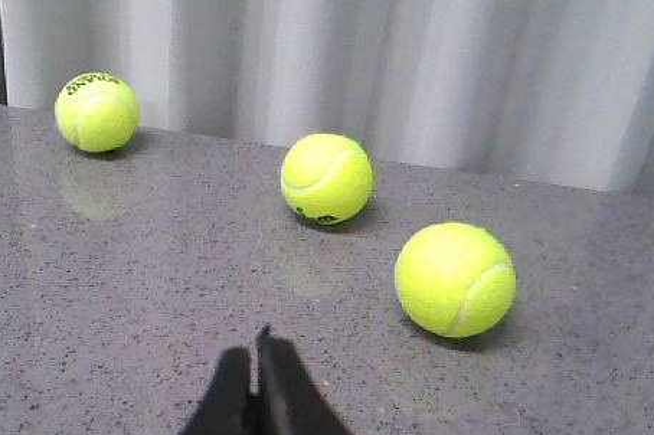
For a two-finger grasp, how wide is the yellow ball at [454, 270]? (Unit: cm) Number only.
6.5

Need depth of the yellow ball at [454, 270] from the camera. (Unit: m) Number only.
0.391

